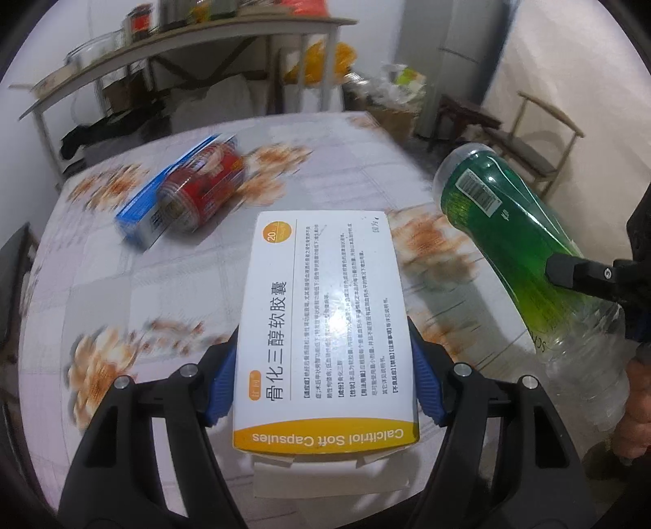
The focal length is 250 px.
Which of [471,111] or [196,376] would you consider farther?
[471,111]

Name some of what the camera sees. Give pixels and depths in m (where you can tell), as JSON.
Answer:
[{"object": "red can", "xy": [203, 187], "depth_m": 0.205}, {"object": "blue box", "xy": [142, 207], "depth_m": 0.206}, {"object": "wooden chair", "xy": [533, 134]}, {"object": "flowered table", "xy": [162, 293], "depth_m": 0.185}]

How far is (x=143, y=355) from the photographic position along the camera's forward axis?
0.485 ft

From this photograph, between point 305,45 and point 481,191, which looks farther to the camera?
point 305,45

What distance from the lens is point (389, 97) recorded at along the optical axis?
1.20 meters

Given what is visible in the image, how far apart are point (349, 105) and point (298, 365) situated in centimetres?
170.5

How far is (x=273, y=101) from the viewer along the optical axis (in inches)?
47.13

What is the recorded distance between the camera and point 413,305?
202 mm

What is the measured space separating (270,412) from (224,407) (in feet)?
0.05

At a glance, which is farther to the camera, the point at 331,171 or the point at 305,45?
the point at 305,45

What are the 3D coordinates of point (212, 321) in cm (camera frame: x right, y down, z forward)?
(-8.8, 4.8, 17.7)

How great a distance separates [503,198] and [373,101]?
1429mm

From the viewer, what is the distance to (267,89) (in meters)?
1.03

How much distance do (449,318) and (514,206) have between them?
0.12 meters

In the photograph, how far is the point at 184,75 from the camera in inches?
41.48

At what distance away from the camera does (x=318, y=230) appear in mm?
121

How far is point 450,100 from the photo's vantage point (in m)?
1.11

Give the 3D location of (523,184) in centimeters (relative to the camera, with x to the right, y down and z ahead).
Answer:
(12.1, -4.6, 11.3)
